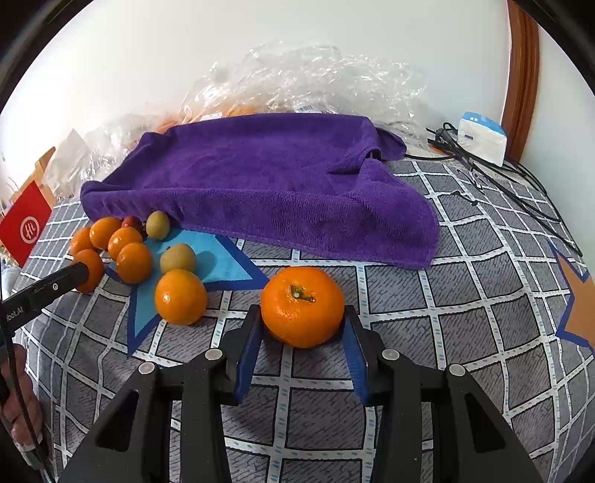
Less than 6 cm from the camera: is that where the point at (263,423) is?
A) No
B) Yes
A
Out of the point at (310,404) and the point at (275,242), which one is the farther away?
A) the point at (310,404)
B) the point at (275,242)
B
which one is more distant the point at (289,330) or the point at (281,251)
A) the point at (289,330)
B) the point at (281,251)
B
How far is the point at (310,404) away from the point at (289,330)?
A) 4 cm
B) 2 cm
A
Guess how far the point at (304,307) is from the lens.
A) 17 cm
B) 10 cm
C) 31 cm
B
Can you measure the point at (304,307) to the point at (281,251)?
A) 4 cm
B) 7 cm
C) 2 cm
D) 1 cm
B
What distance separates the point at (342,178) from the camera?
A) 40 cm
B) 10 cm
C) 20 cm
C
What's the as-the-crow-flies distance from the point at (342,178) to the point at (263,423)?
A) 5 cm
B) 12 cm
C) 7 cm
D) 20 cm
D
